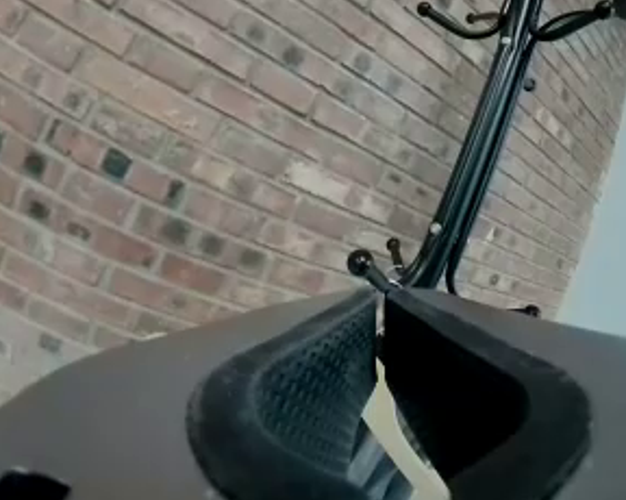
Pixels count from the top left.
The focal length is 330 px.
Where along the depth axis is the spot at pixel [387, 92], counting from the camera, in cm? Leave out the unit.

56.7

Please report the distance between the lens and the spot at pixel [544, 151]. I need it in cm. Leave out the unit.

75.2

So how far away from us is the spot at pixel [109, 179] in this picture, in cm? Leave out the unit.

50.1

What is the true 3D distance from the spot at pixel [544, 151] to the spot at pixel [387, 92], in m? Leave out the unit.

0.544

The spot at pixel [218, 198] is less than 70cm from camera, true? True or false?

true

